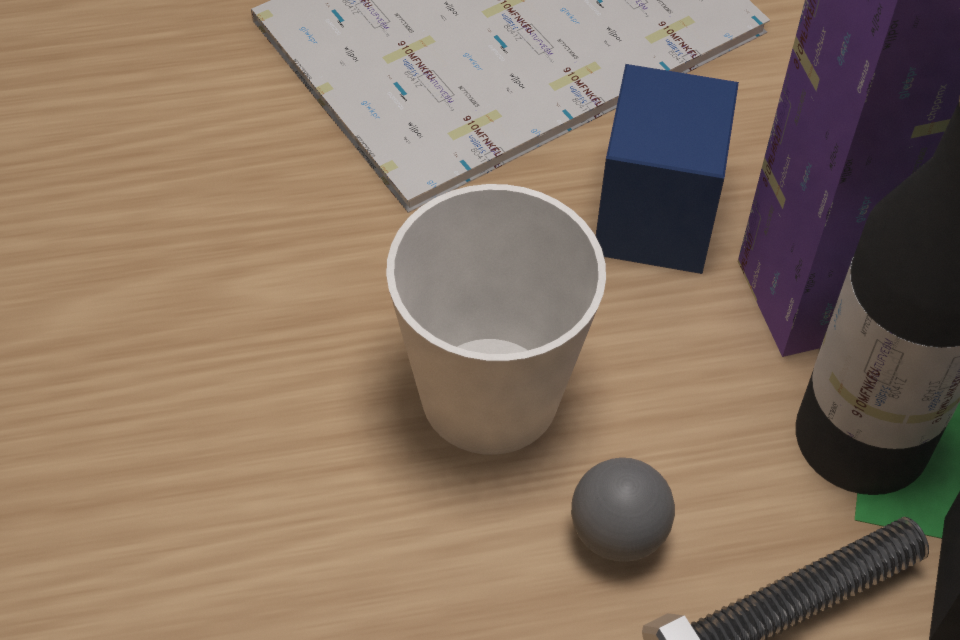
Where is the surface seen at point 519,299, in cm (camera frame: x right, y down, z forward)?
(1.7, -0.9, 70.2)

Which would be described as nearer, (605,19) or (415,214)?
(415,214)

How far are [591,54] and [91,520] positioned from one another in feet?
1.14

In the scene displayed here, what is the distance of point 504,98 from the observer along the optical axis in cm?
80.1

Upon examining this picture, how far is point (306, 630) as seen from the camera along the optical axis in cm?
64.6

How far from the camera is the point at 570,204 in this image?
77.6 cm

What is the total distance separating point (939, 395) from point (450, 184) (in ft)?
0.87

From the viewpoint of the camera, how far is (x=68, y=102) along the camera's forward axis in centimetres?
80.6

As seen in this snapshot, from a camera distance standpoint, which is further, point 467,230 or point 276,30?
point 276,30

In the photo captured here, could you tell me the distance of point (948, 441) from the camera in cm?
70.3

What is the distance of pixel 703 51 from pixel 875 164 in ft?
0.72

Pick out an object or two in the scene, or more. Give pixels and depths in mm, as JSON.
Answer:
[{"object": "cup", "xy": [494, 302], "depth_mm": 707}, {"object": "ball", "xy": [623, 509], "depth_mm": 635}]

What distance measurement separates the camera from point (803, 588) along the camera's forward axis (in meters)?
0.64

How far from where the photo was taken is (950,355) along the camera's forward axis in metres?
0.60

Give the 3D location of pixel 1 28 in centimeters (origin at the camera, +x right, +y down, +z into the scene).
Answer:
(-25.2, -15.3, 83.5)

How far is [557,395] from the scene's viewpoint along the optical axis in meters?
0.67

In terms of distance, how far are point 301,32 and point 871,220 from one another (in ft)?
1.16

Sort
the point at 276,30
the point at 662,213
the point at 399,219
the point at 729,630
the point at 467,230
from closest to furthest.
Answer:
1. the point at 729,630
2. the point at 467,230
3. the point at 662,213
4. the point at 399,219
5. the point at 276,30
